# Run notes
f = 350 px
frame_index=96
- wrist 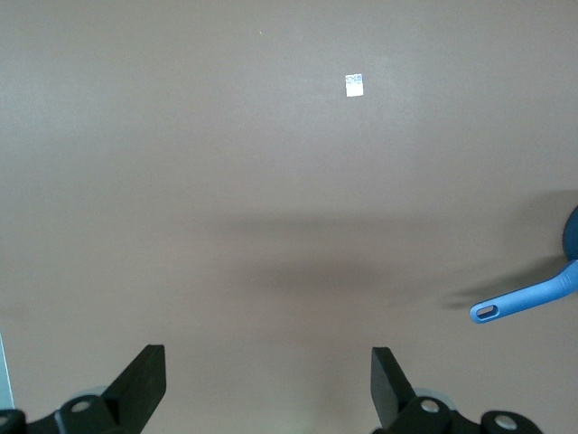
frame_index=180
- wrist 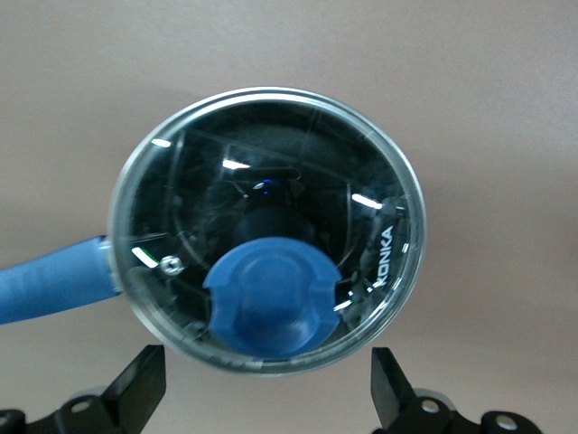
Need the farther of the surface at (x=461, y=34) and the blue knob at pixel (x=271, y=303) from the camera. The more distant is the surface at (x=461, y=34).
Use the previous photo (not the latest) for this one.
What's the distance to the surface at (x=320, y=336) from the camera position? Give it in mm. Somewhere near 611 millimeters.
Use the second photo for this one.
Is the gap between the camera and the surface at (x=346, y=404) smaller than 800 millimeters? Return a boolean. True
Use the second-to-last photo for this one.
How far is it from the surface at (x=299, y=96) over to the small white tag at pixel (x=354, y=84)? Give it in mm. Approximately 83 millimeters.
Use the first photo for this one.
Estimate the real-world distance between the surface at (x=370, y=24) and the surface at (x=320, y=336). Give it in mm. Looks like 501 millimeters.
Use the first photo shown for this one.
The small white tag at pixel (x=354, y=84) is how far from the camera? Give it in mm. Close to 517 millimeters.
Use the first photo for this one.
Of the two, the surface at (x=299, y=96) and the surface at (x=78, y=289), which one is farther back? The surface at (x=78, y=289), by depth.
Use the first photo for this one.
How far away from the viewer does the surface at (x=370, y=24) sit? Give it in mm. Somewhere near 497 millimeters.
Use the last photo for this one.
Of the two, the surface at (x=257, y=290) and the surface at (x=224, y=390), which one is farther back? My answer is the surface at (x=224, y=390).
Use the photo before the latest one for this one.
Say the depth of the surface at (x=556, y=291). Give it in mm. Maybe 457 millimeters.
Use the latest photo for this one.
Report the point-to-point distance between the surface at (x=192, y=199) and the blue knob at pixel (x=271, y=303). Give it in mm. They're about 78 millimeters apart.
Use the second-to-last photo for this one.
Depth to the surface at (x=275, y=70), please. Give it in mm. The surface at (x=275, y=70) sits about 525 millimeters away.
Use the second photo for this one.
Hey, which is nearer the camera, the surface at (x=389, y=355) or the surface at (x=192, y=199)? The closer one is the surface at (x=389, y=355).
